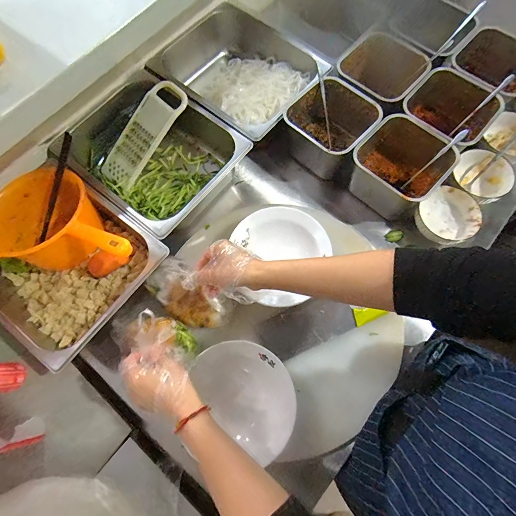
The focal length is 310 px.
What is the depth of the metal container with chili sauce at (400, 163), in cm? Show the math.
Opposite edges: (430, 130), (370, 208)
Real span ≈ 20.0 cm
Span in pixels = √((430 − 370)² + (208 − 130)²) = 98 px
Depth = focal length × real span / span in pixels = 310 × 20.0 / 98 = 63.3 cm
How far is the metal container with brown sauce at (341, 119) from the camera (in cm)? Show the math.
Opposite edges: (305, 93), (361, 135)
Real span ≈ 14.9 cm
Span in pixels = √((361 − 305)² + (135 − 93)²) = 70 px
Depth = focal length × real span / span in pixels = 310 × 14.9 / 70 = 66.0 cm
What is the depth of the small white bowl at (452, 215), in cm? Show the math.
Opposite edges: (414, 215), (482, 215)
Real span ≈ 13.5 cm
Span in pixels = 482 − 414 = 68 px
Depth = focal length × real span / span in pixels = 310 × 13.5 / 68 = 61.5 cm
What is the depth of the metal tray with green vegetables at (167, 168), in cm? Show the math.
Opposite edges: (99, 107), (206, 197)
Real span ≈ 29.6 cm
Span in pixels = √((206 − 99)² + (197 − 107)²) = 140 px
Depth = focal length × real span / span in pixels = 310 × 29.6 / 140 = 65.5 cm
